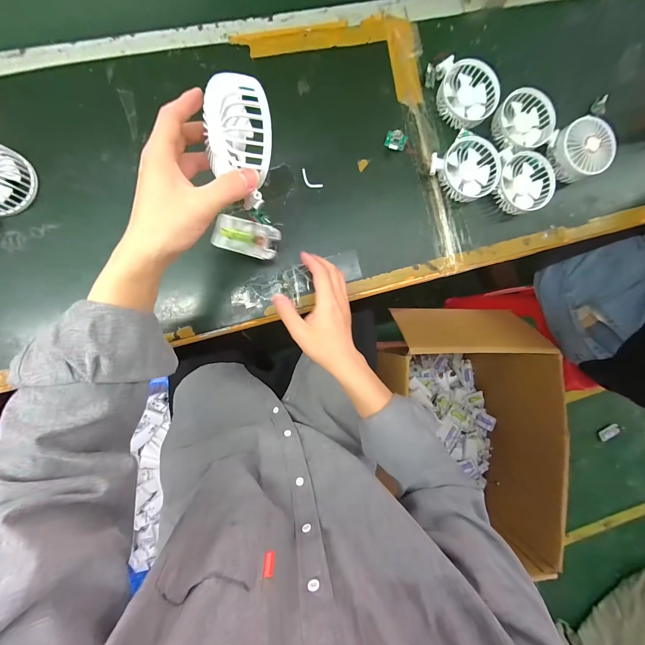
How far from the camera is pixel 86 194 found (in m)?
0.378

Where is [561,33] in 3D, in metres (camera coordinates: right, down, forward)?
(0.396, -0.479, 0.455)

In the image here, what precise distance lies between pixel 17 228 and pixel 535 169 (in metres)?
0.764

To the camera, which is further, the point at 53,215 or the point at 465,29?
the point at 465,29

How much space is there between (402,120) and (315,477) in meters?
0.553

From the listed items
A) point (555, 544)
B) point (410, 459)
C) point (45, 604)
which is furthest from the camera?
point (555, 544)

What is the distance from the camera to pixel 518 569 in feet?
0.925

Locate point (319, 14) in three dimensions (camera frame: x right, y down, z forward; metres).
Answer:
(-0.005, -0.474, 0.423)

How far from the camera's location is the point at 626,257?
1.958ft

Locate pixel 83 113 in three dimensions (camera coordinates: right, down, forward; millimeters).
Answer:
(-329, -288, 378)

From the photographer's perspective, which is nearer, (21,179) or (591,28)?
(21,179)

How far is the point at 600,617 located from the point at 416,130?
2.035 m

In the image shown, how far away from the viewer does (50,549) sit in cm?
18.9

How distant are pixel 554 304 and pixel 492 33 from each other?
57.6 cm

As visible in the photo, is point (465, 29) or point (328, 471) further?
point (465, 29)

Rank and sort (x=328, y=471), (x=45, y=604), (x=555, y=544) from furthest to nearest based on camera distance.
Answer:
(x=555, y=544) > (x=328, y=471) > (x=45, y=604)

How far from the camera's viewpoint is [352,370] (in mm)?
351

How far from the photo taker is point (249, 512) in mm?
316

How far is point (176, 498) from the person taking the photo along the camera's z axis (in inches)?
16.32

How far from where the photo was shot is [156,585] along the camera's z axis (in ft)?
0.740

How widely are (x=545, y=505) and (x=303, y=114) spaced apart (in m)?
1.056

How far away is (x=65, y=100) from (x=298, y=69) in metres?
0.326

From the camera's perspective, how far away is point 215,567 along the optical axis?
0.785ft
